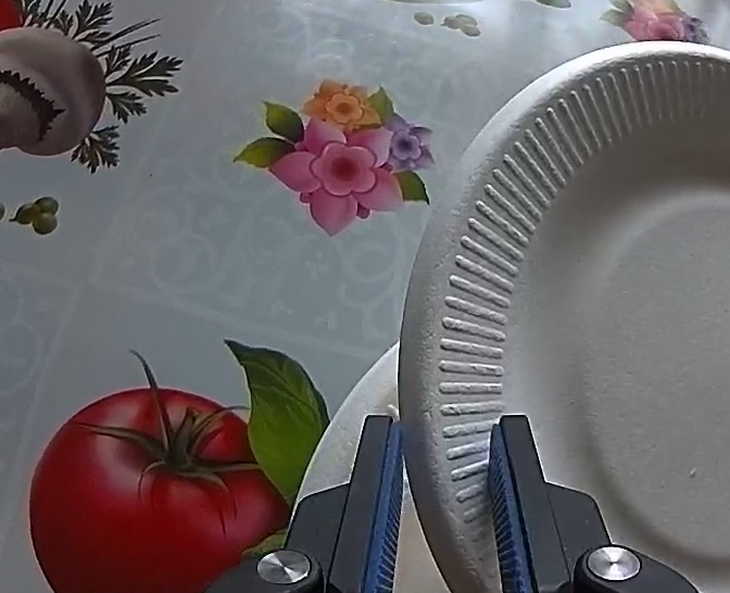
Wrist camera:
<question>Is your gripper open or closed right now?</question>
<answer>It is open.</answer>
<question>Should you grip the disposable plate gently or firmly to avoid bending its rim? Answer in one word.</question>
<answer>Gently</answer>
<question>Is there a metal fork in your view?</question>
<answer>No, there is no fork in view.</answer>
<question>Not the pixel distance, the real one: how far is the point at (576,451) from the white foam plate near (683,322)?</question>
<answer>approx 0.043 m</answer>
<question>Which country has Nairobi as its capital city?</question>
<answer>Kenya</answer>
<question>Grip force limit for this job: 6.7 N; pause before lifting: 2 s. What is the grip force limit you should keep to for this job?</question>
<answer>The grip force limit is 6.7 N.</answer>
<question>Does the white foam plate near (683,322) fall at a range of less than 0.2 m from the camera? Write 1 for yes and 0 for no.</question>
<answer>1</answer>
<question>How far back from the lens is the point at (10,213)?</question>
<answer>It's roughly 0.178 m from the lens.</answer>
